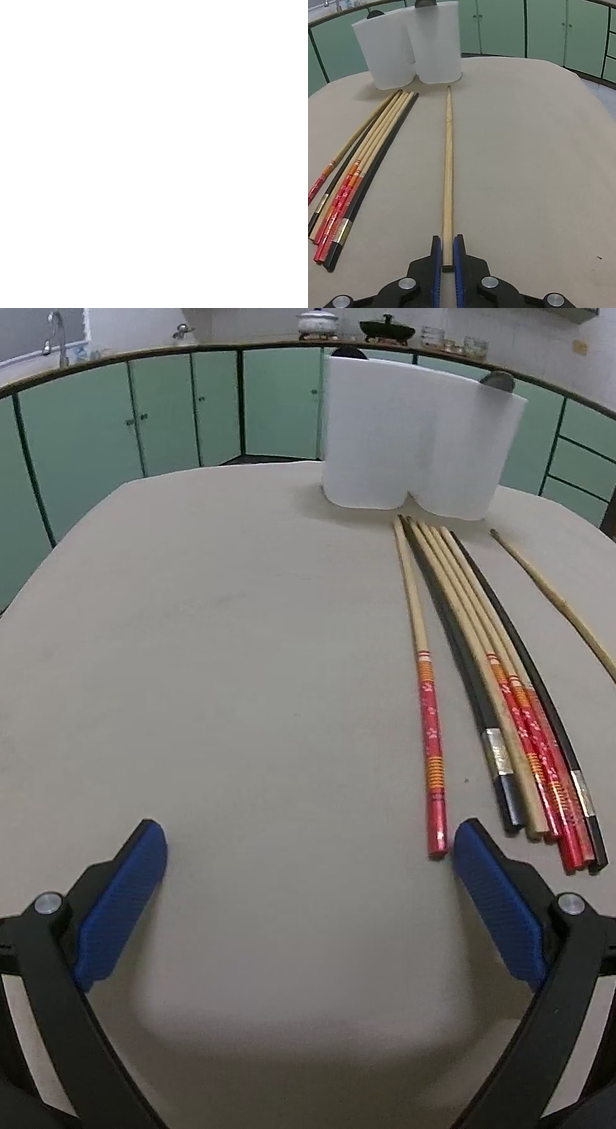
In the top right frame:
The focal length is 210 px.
The distance from the camera to the plain wooden chopstick at 447,172 is 16.3 cm.
The distance from the camera to the surface at 355,99 is 31.3 cm.
For the surface at 398,69 versus the surface at 508,257, the deeper object is the surface at 398,69.
The surface at 551,247 sits 11.2 cm from the camera.
The estimated distance from the plain wooden chopstick at 447,172 to the surface at 430,122 is 8.1 cm.
